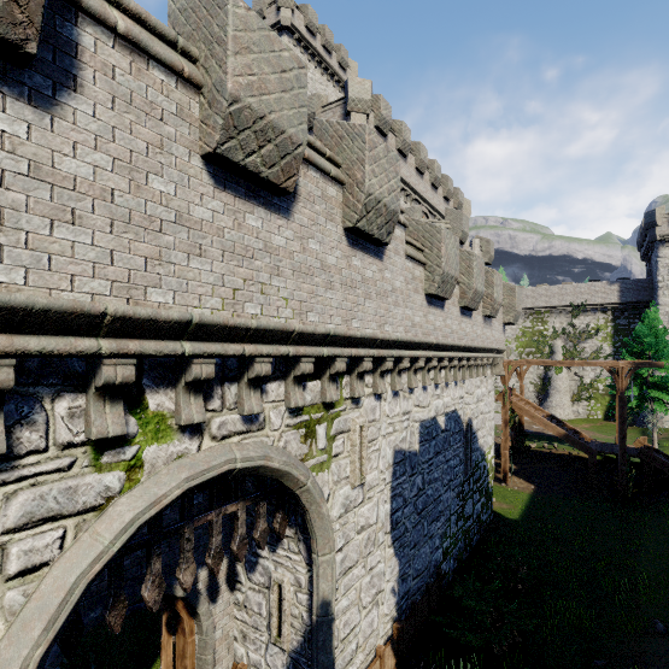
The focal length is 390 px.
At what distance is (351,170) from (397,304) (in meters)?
3.15

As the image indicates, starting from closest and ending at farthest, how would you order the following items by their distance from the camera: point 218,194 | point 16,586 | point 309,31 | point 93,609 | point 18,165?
point 18,165 < point 16,586 < point 218,194 < point 93,609 < point 309,31

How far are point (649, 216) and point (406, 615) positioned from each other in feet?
154

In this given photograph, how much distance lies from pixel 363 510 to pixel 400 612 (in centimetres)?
403

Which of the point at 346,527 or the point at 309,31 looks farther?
the point at 309,31

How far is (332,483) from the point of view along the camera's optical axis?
7569 mm

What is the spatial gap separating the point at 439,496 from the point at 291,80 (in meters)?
12.1

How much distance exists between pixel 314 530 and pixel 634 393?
92.7 ft

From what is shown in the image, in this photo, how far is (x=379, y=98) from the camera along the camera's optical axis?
23729 millimetres

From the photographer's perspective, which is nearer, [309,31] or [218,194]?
[218,194]

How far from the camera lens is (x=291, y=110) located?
5319mm

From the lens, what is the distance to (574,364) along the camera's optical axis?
858 inches

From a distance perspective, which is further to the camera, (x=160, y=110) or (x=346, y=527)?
(x=346, y=527)

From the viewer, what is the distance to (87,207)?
12.3 feet

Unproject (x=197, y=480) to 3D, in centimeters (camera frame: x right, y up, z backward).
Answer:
(-172, -185, -486)

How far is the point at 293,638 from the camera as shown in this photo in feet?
25.0

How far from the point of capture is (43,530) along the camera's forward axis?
12.4ft

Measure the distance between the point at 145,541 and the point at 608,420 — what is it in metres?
51.7

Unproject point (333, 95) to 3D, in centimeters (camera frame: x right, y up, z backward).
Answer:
(1, 2392, -4008)

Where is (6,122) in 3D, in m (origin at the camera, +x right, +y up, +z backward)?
(-2.61, 1.68, -3.31)

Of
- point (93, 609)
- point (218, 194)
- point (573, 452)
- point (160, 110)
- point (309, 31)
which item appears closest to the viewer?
point (160, 110)

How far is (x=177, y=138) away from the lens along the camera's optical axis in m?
4.54

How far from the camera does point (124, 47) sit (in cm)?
410
